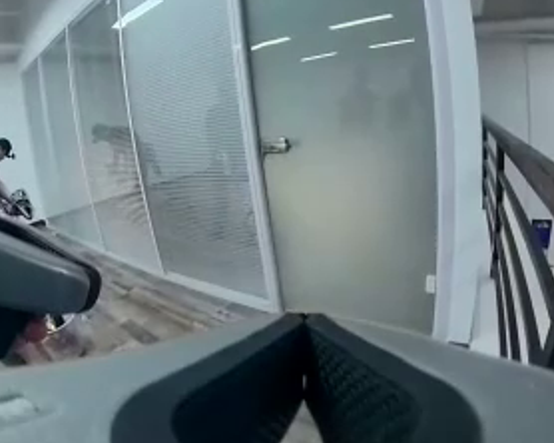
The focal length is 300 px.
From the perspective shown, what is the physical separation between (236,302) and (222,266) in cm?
26.0

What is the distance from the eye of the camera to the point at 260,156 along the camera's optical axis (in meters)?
1.536

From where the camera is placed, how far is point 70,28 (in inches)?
89.38

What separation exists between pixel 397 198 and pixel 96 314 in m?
2.120

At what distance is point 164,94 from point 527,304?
207.0 centimetres

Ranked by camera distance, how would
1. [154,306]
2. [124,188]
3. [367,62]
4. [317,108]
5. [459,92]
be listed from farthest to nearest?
[124,188] → [154,306] → [317,108] → [367,62] → [459,92]

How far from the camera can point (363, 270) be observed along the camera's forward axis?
145.4 cm

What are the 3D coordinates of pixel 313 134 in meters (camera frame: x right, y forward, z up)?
(0.168, 1.337, 0.396)

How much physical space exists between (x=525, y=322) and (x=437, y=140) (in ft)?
2.253

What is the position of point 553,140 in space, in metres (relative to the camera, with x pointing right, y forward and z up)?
(3.465, 2.821, 0.869)

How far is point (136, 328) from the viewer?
6.155 ft

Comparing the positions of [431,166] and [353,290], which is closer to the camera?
[431,166]

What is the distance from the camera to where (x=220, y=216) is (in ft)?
6.066

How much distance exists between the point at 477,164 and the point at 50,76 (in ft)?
13.348

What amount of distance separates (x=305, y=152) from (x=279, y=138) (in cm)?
15.6

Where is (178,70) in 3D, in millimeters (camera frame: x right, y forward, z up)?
(-613, 1638, 882)

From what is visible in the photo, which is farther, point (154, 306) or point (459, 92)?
point (154, 306)

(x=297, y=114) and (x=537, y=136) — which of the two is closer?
(x=297, y=114)

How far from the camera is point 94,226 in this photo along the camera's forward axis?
3056 millimetres

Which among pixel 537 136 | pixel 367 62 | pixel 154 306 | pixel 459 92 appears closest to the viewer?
pixel 459 92

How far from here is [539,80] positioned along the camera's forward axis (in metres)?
2.661

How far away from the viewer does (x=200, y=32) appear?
145.6 centimetres

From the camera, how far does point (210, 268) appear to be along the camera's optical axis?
2102mm
